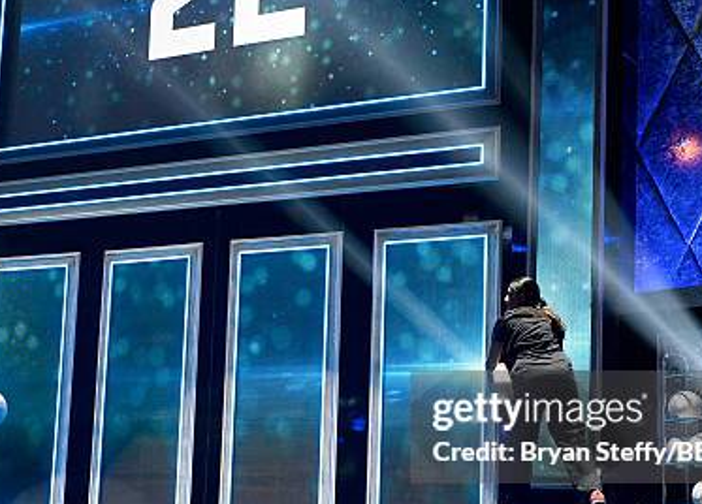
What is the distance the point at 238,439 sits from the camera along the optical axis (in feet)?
28.7

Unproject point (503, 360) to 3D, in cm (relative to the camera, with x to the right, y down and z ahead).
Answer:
(76, 54, 678)

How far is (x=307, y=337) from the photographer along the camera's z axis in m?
8.62

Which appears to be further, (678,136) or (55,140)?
(55,140)

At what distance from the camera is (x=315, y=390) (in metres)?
8.50

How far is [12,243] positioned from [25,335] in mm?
722

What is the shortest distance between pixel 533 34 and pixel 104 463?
409 cm

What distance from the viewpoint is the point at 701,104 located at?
780 cm

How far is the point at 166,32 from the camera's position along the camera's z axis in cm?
959

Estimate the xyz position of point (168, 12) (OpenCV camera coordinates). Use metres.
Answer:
(-1.30, -1.71, 9.60)

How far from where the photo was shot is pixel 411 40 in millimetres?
8588

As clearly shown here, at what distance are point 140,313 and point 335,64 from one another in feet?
7.20

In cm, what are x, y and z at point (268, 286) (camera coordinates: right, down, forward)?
(-55, 23, 887)

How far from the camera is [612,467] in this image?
7679 mm

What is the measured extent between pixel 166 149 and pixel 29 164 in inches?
49.5

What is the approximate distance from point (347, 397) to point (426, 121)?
5.87ft

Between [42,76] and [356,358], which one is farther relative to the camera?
[42,76]

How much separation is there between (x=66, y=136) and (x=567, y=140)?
389 centimetres

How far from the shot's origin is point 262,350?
8768 mm

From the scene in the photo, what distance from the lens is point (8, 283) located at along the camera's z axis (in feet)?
32.7
